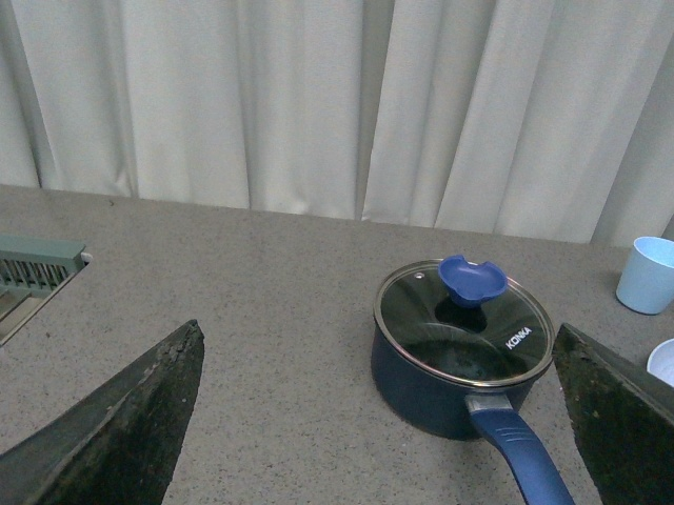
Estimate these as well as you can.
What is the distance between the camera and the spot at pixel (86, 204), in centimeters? 71.6
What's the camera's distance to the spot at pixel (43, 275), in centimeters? 60.3
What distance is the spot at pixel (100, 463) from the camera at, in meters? 0.063
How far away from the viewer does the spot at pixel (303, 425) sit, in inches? 15.3
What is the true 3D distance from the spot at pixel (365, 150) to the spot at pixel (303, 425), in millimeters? 435
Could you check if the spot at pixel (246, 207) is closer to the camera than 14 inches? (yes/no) no
